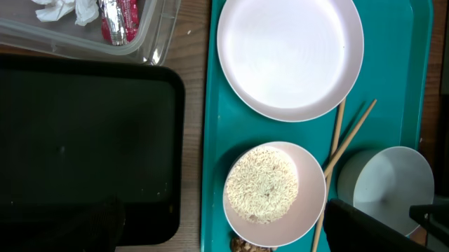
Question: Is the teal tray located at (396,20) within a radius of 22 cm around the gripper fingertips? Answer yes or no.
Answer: No.

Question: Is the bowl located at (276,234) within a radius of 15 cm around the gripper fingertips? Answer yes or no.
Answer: No.

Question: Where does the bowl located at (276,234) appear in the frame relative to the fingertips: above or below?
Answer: Below.

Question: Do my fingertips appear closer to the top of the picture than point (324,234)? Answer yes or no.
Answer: Yes.

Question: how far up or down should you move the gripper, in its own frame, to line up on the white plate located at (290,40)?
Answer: 4.3 cm up.

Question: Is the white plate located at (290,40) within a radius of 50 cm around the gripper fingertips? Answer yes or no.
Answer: Yes.

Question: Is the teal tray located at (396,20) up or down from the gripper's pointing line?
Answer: Up.

